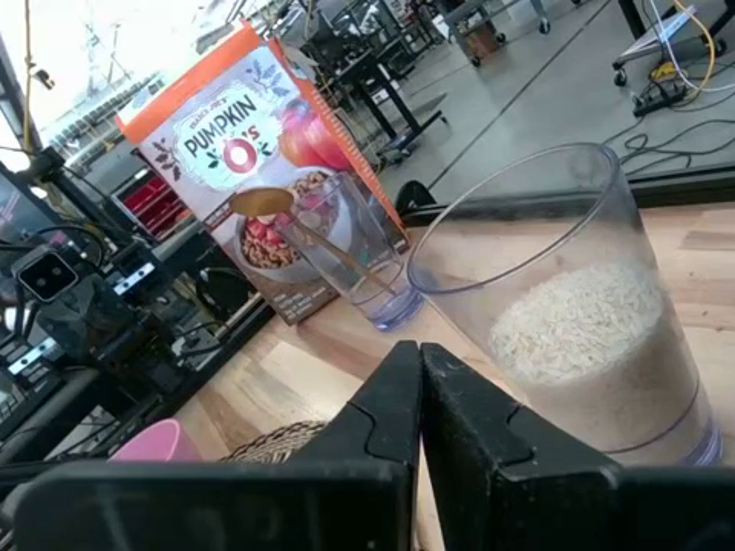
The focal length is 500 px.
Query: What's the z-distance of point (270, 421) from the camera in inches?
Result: 19.4
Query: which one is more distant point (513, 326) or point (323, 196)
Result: point (323, 196)
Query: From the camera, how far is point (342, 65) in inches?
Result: 170.5
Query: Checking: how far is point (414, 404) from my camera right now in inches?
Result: 2.9
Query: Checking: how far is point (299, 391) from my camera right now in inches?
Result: 19.9
